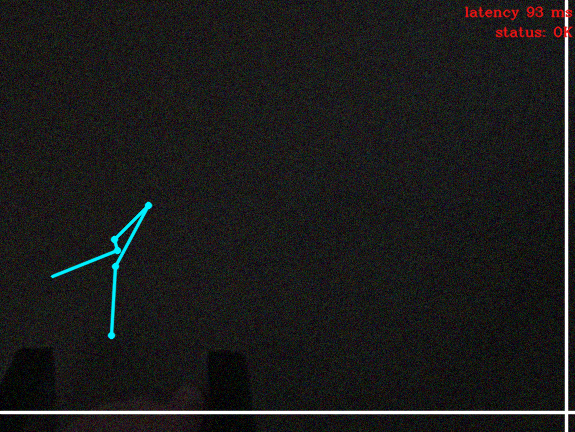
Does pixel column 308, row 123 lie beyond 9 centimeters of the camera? yes
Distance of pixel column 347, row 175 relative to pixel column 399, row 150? It's about 1.4 centimeters.
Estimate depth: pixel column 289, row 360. About 17.6 centimeters from the camera.
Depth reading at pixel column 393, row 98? Somewhere near 19.7 centimeters.
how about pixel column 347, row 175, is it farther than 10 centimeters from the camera yes
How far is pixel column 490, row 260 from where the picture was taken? 18.7 centimeters from the camera.
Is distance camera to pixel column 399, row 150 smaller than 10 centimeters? no
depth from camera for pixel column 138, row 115 Pixel column 138, row 115 sits about 19.0 centimeters away.
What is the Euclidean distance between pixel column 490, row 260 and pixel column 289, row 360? Around 5.0 centimeters.
